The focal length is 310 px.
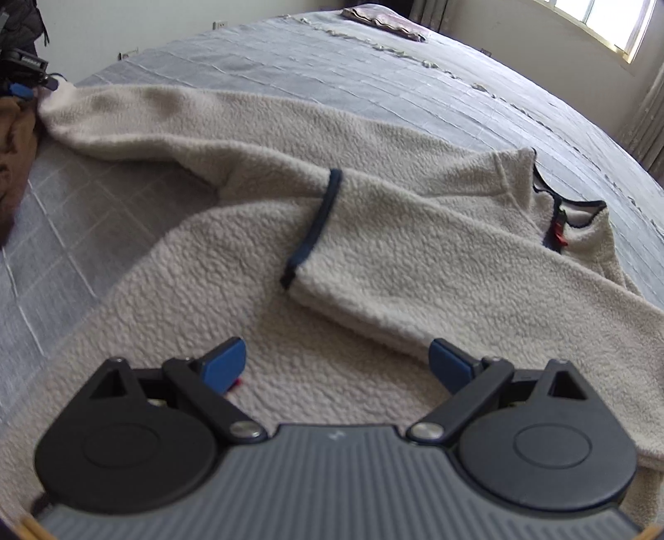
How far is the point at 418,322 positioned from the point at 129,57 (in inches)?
27.89

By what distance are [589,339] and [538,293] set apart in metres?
0.071

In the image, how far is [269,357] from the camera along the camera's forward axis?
0.165 metres

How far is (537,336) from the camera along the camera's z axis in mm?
183

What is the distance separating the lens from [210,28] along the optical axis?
3.356 ft

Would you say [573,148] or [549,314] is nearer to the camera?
[549,314]

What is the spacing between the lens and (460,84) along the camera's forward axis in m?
0.560

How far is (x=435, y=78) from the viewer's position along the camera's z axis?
54.4 centimetres

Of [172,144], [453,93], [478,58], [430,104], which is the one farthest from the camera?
[478,58]

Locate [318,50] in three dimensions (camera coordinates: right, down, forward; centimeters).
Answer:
(-3.6, -45.9, 53.2)

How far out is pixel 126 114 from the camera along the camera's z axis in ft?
0.937

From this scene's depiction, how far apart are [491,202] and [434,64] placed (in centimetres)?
53.3

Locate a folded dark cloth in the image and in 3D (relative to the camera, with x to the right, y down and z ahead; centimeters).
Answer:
(385, 20), at (17.4, -86.1, 81.1)

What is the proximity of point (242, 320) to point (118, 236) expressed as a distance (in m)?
0.140

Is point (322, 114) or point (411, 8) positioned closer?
point (322, 114)

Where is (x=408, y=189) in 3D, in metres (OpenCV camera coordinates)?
(0.067, -0.073, 0.273)

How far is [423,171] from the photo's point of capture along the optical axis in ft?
0.969

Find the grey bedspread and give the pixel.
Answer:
[332, 70]

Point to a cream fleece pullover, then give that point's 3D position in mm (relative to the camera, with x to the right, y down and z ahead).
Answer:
[373,232], at (27, -26, 222)

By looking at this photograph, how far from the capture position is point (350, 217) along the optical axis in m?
0.217
